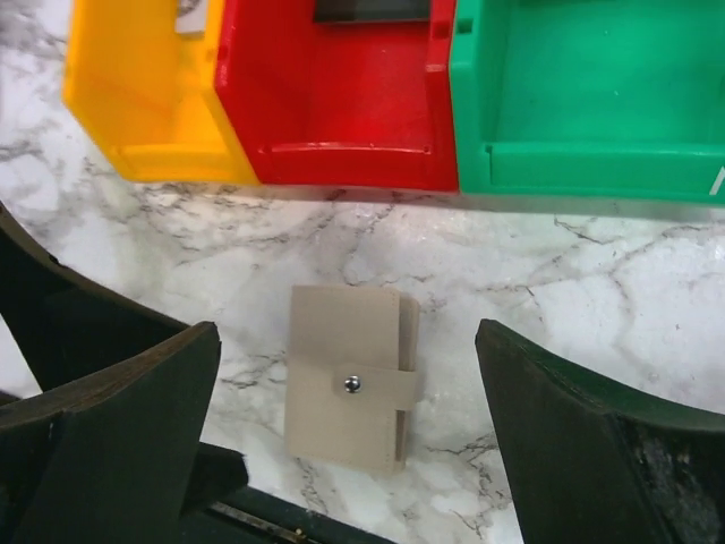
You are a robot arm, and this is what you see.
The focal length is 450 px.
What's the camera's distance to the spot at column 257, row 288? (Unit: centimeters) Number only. 30.4
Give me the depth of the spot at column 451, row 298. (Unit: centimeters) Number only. 25.3
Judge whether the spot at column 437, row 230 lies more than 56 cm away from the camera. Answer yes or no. No.
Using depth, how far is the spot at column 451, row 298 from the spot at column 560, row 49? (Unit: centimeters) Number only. 14.4
